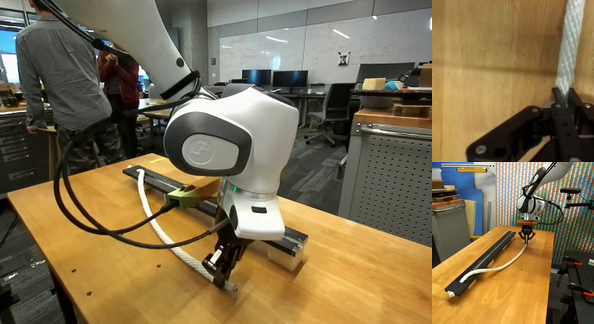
<question>Of the two, point (439, 69) and point (588, 38), which is closest to the camera?
[A] point (439, 69)
[B] point (588, 38)</question>
<answer>[B] point (588, 38)</answer>
<question>For this image, determine the depth of point (439, 115).
[A] 20.1 cm
[B] 38.8 cm</question>
<answer>[A] 20.1 cm</answer>
<question>Estimate, in the real 3D scene, the distance from point (476, 112) to point (439, 69).
[A] 6.2 cm
[B] 3.7 cm</question>
<answer>[A] 6.2 cm</answer>
<question>How far is point (446, 86) from me, looking through this camera?
[A] 29.8 cm
[B] 19.5 cm</question>
<answer>[B] 19.5 cm</answer>
<question>Can you tell how far point (476, 112) is from the camera?
[A] 85.1 cm
[B] 19.3 cm
[C] 40.6 cm</question>
<answer>[B] 19.3 cm</answer>
